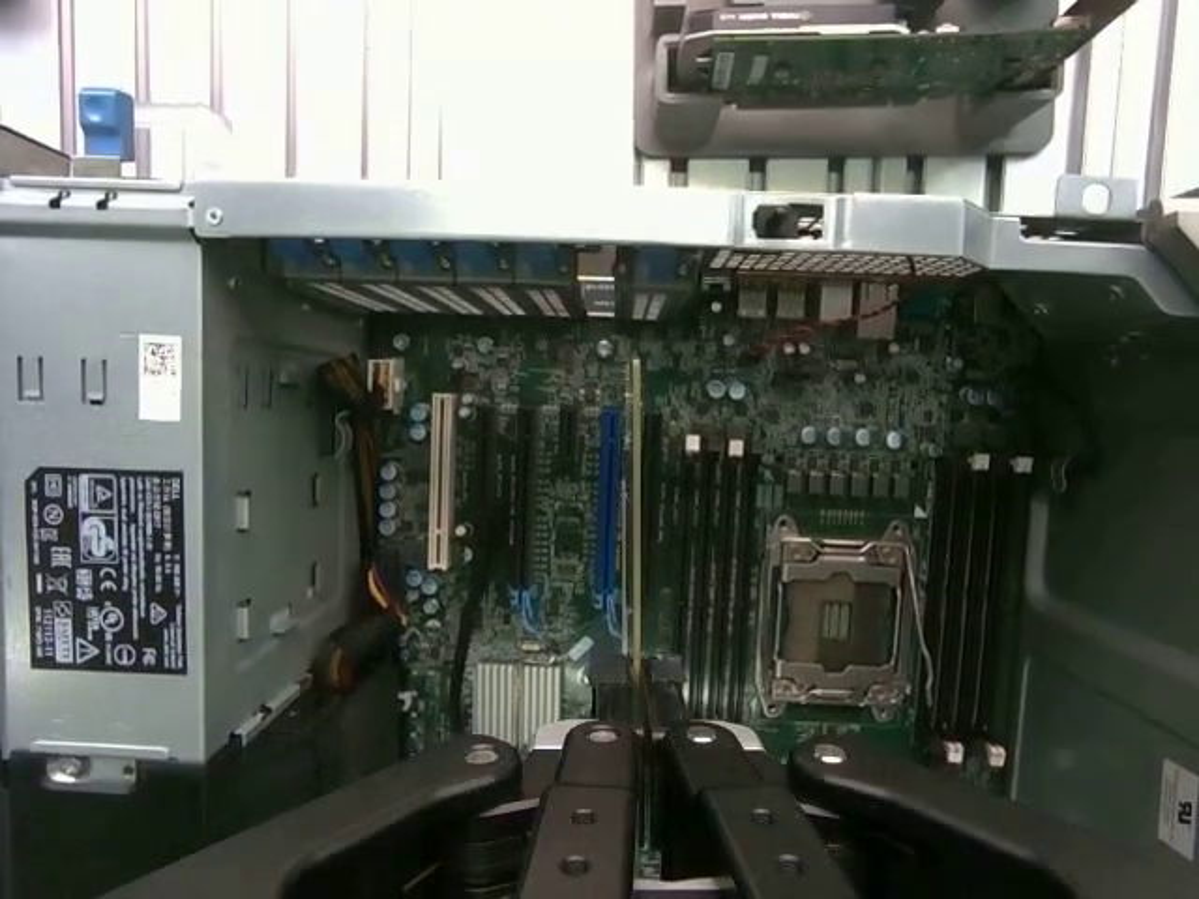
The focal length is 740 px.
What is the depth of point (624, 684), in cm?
14.0
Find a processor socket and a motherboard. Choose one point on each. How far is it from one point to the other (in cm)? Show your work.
Processor socket: pixel (838, 598), depth ≈ 36.5 cm
Motherboard: pixel (759, 504), depth ≈ 36.6 cm
Gap in the image plane ≈ 6.1 cm
Depth gap = 36.6 − 36.5 = 0.1 cm
Total distance = √(gap in the image plane² + depth gap²) = √(6.1² + 0.1²) = 6.1 cm
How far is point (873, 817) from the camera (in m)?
0.093
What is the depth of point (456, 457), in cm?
36.9
